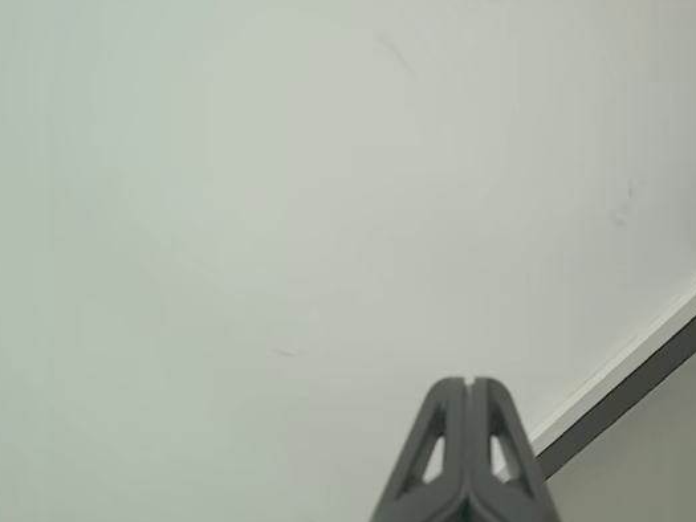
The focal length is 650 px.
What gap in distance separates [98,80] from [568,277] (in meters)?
0.478

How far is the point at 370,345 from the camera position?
0.730 metres

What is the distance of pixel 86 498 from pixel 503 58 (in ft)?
2.342

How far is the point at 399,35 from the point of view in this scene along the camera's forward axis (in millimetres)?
598

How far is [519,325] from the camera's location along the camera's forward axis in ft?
2.322

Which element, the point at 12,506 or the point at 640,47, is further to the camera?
the point at 12,506

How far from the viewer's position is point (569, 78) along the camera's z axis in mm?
598

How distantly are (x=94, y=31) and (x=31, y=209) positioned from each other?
18.4 centimetres

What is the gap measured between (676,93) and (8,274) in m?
0.679

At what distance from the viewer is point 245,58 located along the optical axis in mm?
619

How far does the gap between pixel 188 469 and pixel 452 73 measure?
0.557 metres

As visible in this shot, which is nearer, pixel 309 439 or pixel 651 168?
pixel 651 168

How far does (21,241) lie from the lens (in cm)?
70.7

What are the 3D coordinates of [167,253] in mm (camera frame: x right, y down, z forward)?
(-176, -4, 702)

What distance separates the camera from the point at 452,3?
1.916 feet

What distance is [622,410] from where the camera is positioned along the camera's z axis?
29.15 inches

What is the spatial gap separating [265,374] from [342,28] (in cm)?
37.3

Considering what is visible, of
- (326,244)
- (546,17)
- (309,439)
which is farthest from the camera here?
(309,439)

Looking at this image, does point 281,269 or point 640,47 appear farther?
point 281,269

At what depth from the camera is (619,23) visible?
0.576 meters

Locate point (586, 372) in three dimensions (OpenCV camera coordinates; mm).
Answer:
(280, 130, 727)

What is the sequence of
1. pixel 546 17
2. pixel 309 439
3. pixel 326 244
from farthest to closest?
1. pixel 309 439
2. pixel 326 244
3. pixel 546 17

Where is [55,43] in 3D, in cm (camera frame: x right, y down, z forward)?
(-24.0, -17.9, 62.7)
